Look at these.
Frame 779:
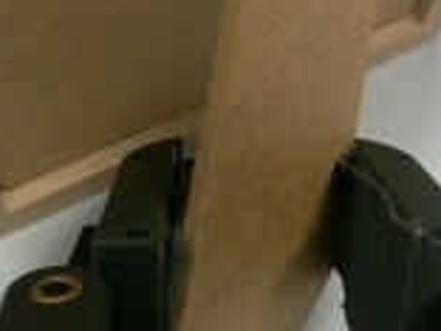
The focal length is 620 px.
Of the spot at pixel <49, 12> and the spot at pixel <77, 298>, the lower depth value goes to the spot at pixel <77, 298>.
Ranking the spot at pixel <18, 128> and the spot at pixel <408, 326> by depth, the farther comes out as the spot at pixel <18, 128>.
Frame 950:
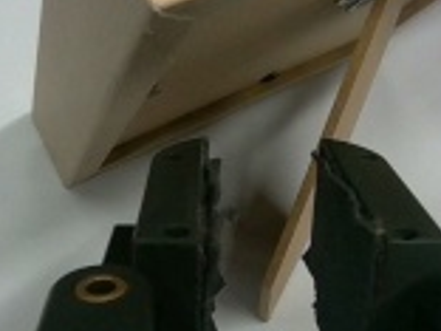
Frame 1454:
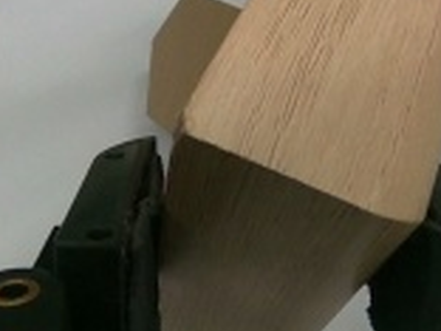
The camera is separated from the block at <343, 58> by eight centimetres.
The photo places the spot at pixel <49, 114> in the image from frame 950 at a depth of sixteen centimetres.
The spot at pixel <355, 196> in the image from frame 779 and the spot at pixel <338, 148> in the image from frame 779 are one centimetre apart.
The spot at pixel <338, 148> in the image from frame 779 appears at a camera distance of nine centimetres.
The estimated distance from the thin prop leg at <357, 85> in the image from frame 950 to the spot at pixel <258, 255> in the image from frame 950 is six centimetres.
